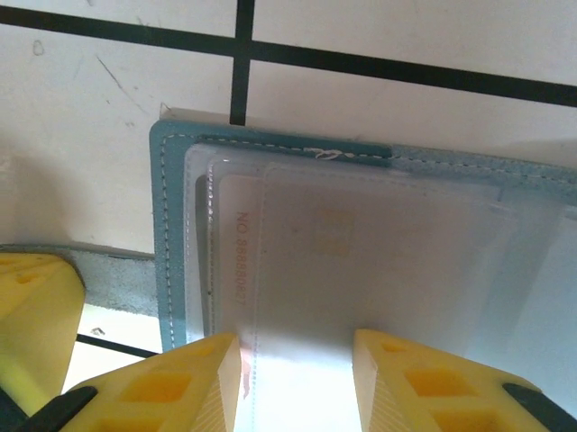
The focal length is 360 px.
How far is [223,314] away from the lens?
97 millimetres

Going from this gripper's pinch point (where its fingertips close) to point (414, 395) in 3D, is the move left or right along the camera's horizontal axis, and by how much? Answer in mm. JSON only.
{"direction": "right", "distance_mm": 19}

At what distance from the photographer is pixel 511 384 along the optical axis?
62 millimetres

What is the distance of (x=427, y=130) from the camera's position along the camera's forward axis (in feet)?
0.260

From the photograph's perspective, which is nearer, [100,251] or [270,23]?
[270,23]

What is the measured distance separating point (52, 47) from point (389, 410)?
110 mm

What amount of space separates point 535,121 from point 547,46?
0.047ft

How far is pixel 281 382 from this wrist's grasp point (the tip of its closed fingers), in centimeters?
1.7

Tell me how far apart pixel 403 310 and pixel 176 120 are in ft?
0.239

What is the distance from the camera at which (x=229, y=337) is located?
0.085 m

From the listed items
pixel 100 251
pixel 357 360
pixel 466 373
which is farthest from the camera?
pixel 100 251

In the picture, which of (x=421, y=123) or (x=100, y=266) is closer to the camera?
(x=421, y=123)

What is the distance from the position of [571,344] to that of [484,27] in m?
0.077

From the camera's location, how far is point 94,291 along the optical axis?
0.115 m

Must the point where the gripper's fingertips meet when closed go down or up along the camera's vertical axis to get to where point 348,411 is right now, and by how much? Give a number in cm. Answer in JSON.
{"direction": "down", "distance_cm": 2.2}

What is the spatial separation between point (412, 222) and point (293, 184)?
1.08 inches

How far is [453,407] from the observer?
2.23 inches

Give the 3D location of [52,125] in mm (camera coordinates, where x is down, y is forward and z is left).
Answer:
(-25, 94, 63)

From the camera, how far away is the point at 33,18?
8.4 cm

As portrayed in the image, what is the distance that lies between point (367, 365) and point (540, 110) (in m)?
0.066

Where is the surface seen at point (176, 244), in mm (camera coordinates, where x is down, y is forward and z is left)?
(7, 96, 30)

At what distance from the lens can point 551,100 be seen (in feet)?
0.239

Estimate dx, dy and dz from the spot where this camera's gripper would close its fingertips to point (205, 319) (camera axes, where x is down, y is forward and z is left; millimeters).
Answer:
(-6, 7, 26)

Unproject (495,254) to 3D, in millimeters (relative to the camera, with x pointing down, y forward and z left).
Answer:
(8, 80, -47)

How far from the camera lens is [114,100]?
89mm

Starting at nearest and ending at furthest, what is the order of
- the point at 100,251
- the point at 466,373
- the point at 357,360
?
1. the point at 466,373
2. the point at 357,360
3. the point at 100,251
